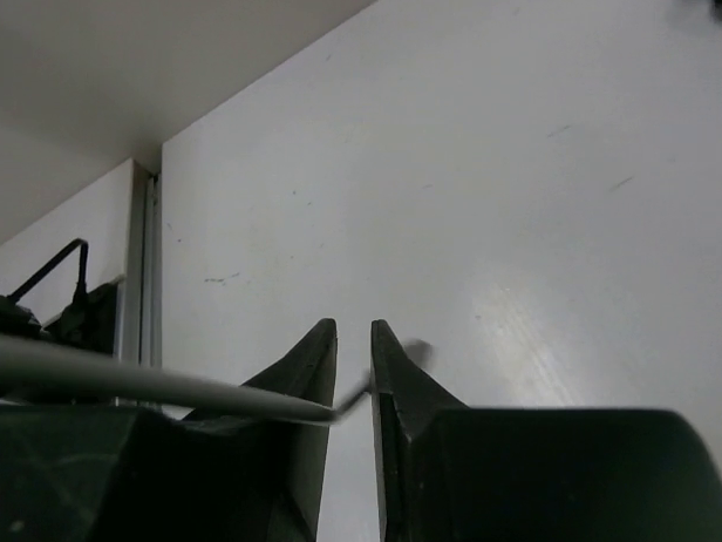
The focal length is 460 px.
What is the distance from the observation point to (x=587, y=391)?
0.801ft

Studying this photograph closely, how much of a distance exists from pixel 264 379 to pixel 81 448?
0.207 feet

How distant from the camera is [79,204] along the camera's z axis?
602mm

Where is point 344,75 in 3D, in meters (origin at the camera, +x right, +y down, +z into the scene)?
(-0.018, -0.205, 0.483)

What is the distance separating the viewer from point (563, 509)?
1.15 inches

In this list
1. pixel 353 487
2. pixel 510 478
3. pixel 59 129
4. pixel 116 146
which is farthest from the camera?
pixel 116 146

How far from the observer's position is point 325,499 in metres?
0.281

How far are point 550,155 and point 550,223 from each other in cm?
5.7

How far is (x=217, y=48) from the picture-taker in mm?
517

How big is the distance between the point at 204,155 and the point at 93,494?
550 millimetres

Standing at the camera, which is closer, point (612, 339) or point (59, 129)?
point (612, 339)

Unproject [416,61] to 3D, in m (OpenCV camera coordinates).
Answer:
(0.054, -0.202, 0.441)

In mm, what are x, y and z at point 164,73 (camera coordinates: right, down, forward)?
(-222, -224, 521)

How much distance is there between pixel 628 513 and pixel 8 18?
1.977ft

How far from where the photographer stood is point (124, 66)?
0.503m

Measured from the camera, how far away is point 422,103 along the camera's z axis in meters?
0.410

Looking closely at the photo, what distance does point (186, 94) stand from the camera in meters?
0.548

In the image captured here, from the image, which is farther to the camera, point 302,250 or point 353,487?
point 302,250

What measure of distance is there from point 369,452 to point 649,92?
0.308 meters

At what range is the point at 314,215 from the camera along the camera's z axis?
1.327 feet

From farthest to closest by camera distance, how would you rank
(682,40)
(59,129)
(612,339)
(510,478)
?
(59,129), (682,40), (612,339), (510,478)

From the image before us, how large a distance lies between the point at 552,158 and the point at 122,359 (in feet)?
1.325
